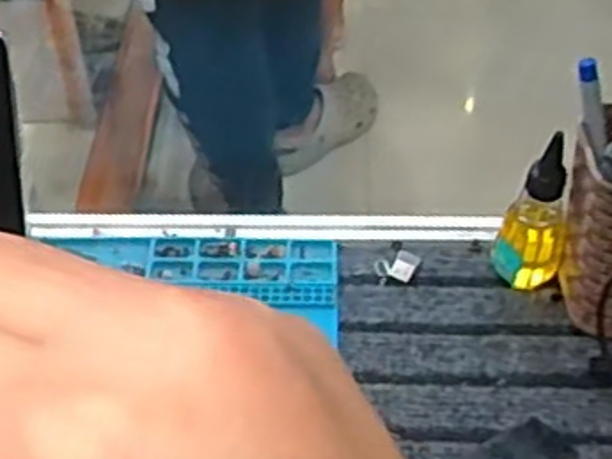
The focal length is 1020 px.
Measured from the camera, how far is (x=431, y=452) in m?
0.520

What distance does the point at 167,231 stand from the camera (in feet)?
2.055

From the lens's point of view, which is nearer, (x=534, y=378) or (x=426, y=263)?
(x=534, y=378)

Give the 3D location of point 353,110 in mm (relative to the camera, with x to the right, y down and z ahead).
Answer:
(91, -229, 1981)

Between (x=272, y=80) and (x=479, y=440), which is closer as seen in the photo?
(x=479, y=440)

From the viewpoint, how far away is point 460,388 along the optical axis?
548 millimetres

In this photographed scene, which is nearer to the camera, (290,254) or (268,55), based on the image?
(290,254)

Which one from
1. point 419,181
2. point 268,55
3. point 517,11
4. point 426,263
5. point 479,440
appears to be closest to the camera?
point 479,440

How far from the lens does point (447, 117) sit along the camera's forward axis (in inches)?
78.32

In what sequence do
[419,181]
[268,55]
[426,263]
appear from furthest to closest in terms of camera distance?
[419,181] > [268,55] > [426,263]

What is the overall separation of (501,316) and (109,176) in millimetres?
1351

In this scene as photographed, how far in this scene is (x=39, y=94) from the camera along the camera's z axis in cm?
138.2

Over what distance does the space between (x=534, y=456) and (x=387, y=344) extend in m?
0.101

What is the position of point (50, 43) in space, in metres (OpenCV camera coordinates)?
(-0.349, -0.254, 1.382)

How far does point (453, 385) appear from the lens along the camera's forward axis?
0.551 meters

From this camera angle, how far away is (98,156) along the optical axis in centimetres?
183.5

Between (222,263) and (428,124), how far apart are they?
143.8 cm

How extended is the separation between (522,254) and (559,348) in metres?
0.055

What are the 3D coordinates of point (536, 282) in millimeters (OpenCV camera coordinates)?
(130, 30, 588)

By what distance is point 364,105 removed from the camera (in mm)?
2009

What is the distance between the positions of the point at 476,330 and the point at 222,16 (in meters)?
0.837

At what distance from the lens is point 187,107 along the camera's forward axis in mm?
1397

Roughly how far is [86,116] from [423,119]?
0.797 metres
